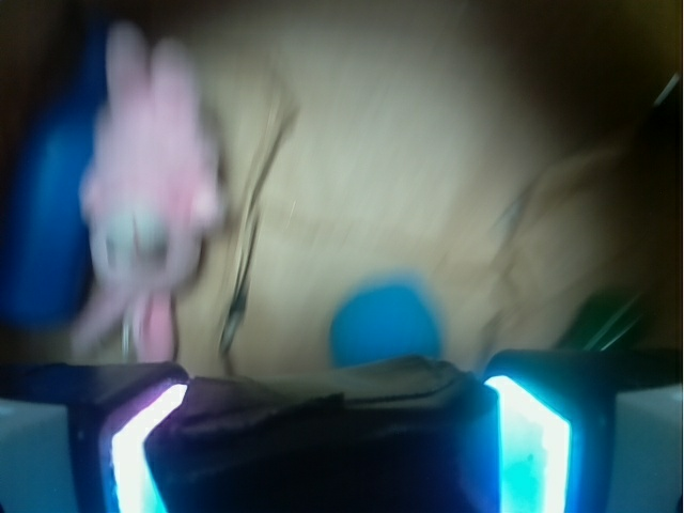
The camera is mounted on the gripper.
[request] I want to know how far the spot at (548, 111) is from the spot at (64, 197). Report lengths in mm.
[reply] distance from the spot at (548, 111) to the spot at (64, 197) is roughly 186 millimeters
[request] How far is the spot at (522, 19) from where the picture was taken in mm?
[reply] The spot at (522, 19) has a depth from the camera of 126 millimeters.
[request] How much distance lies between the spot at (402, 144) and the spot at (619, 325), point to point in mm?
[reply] The spot at (402, 144) and the spot at (619, 325) are 118 millimeters apart.
